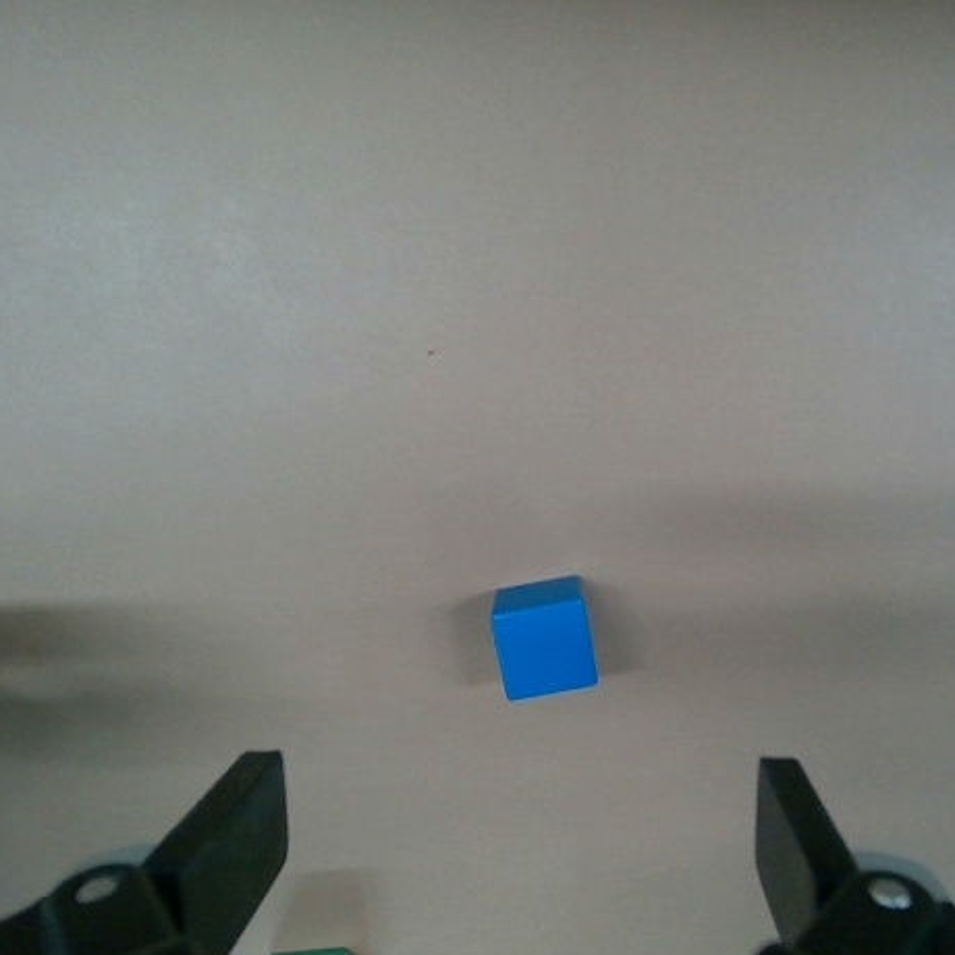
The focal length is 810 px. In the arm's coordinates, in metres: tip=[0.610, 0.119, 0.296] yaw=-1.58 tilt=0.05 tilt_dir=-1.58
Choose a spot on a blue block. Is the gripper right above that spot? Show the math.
Blue block: at (542, 628)
Where the gripper would land: (534, 528)
Error right in the picture ≈ 0.003 m
Error up in the picture ≈ -0.046 m
Picture right, in the arm's axes = (cos(yaw), sin(yaw)) = (cos(-1.58), sin(-1.58)) = (-0.009, -1.000)
Picture up, in the arm's axes = (-sin(yaw), cos(yaw)) = (1.000, -0.009)
Move = error right * picture right + error up * picture up = 0.003 * (-0.009, -1.000) + (-0.046) * (1.000, -0.009) = (-0.046, -0.003) m
Goal = tip + move = (0.610, 0.119) + (-0.046, -0.003) = (0.564, 0.116) m
Distance to move = sqrt((-0.046)^2 + (-0.003)^2) = 0.046 m
Lined up (within 0.02 m)? 0.046 >= 0.02, so no
